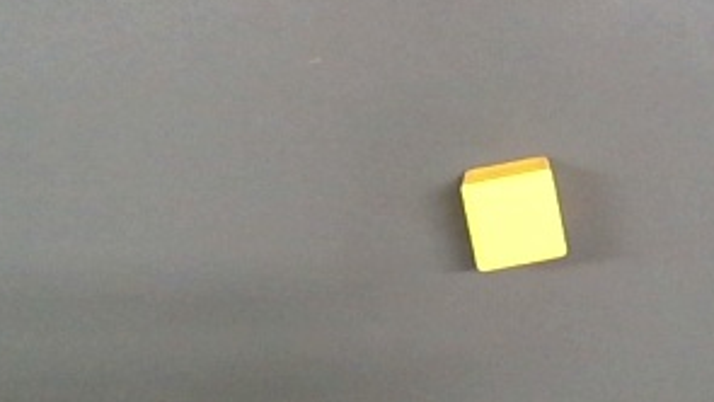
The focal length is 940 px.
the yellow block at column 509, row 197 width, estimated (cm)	5.1
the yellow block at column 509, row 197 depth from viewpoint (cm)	51.6
